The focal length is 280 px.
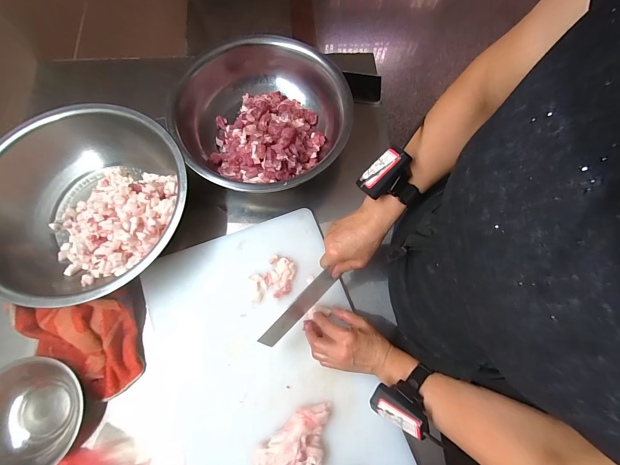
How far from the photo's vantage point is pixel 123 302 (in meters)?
0.461

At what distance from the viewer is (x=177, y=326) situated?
1.595 feet

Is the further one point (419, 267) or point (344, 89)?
point (344, 89)

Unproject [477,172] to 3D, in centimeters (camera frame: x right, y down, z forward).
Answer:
(12.8, -4.6, 21.3)

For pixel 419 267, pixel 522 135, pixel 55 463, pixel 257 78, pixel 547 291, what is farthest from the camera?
pixel 257 78

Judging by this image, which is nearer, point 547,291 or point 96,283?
point 547,291

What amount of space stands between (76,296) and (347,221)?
416 mm

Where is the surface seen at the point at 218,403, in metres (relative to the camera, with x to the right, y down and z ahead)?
(-0.149, 0.278, 0.452)

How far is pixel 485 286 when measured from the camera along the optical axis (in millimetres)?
200

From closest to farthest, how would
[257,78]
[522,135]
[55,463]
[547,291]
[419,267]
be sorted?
1. [547,291]
2. [522,135]
3. [419,267]
4. [55,463]
5. [257,78]

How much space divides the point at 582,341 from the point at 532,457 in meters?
0.201

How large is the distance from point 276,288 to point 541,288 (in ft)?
1.292

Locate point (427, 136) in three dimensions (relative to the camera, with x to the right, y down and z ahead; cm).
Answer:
(15.2, -12.4, 35.9)

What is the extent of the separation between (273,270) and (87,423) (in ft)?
1.257

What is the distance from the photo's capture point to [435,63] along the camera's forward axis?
175.2cm

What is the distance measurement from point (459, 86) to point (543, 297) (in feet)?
0.917

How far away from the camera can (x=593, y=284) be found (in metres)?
0.150

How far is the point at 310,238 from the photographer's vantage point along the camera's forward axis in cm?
53.5

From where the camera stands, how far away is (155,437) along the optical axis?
45.3cm

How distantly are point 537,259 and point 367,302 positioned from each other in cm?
37.9

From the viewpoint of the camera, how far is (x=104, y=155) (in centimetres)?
55.3

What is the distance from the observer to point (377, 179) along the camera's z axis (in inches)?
13.86

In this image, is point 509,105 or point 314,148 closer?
point 509,105
